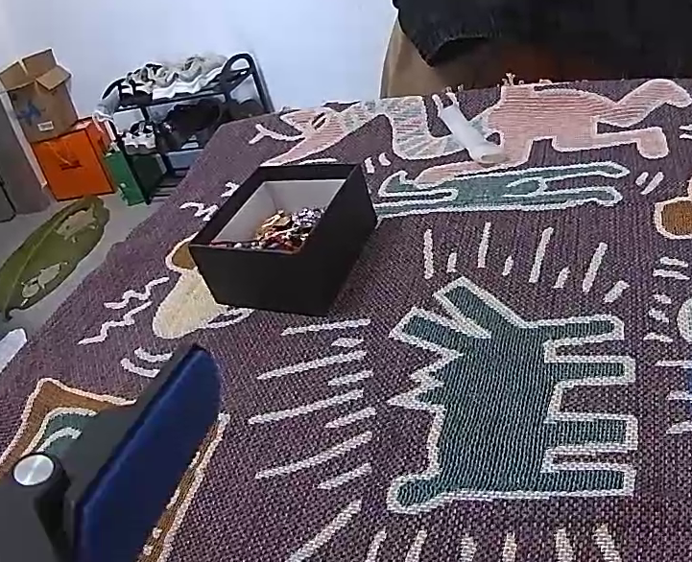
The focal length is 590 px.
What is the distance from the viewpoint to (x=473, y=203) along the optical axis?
1.611 feet

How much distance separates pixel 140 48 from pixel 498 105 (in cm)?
205.8

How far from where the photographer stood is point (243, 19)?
1985 mm

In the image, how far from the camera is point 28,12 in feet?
7.418

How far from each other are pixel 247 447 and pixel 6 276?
8.109 ft

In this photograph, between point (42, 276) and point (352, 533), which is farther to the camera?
point (42, 276)

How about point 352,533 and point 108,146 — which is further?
point 108,146

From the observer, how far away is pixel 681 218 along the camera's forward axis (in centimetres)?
39.3

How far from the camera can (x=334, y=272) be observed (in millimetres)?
444

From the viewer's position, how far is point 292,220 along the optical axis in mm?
489

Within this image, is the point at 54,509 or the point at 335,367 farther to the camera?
the point at 335,367

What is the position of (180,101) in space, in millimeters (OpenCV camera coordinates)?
(-629, -637, 2061)

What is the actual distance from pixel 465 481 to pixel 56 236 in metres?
2.608

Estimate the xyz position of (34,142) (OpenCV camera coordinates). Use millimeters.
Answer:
(-1577, -603, 2587)

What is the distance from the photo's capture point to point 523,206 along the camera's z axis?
468 mm

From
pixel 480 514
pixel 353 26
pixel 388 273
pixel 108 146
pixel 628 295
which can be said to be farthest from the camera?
pixel 108 146

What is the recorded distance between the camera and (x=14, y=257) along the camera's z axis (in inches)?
96.77

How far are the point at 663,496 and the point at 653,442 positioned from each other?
0.115 ft

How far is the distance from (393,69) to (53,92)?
220.2 centimetres

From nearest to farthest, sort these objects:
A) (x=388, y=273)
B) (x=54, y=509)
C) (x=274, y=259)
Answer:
(x=54, y=509), (x=274, y=259), (x=388, y=273)

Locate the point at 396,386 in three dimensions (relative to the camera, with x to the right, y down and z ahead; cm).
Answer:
(3.0, 6.6, 36.6)

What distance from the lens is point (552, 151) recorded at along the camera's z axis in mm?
519

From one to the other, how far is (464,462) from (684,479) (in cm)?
11.8
